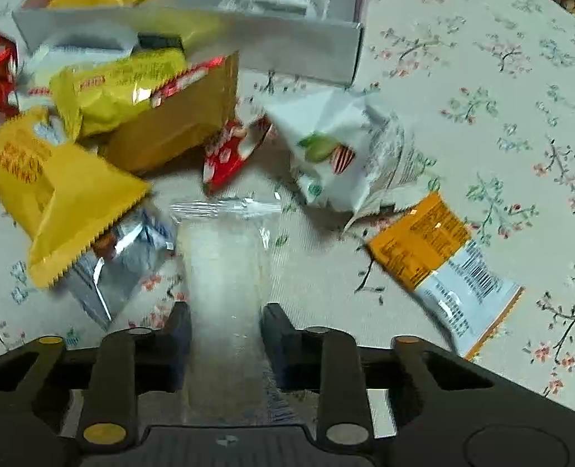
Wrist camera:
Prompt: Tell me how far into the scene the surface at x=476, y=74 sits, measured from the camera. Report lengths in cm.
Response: Approx. 26.9 cm

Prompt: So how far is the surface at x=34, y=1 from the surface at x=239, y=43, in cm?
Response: Approx. 17.9 cm

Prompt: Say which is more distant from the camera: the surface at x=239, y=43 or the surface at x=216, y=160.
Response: The surface at x=239, y=43

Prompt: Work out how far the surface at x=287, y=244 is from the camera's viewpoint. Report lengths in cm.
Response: Approx. 19.9 cm

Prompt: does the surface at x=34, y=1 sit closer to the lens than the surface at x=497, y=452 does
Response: No

